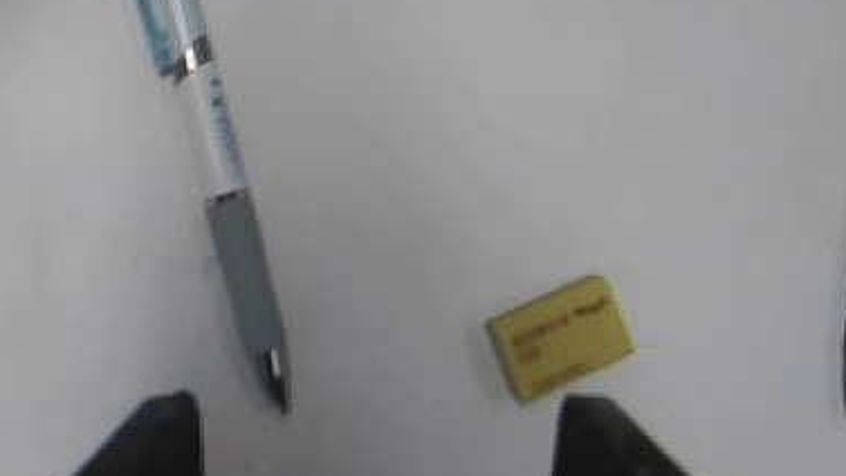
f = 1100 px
Ignore everything else; how wide is the yellow eraser at (568, 333)? In cm, please.
2.2
Tell me the actual length of the yellow eraser at (568, 333). In cm, please.
3.3
